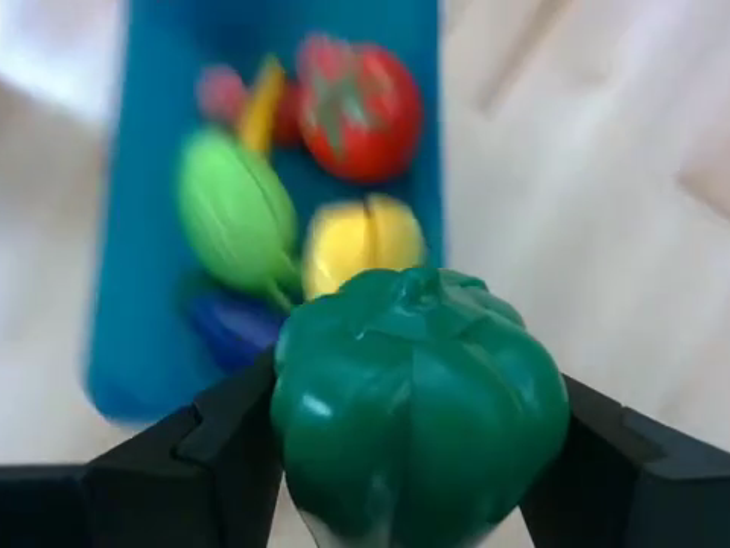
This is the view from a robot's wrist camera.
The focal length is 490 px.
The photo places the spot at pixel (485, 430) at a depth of seven centimetres.
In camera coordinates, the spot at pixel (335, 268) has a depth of sixteen centimetres.
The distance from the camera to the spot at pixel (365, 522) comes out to eight centimetres.
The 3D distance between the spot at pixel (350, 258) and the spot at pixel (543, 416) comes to ten centimetres.
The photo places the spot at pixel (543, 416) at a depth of seven centimetres.
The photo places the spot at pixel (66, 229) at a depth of twenty-three centimetres.
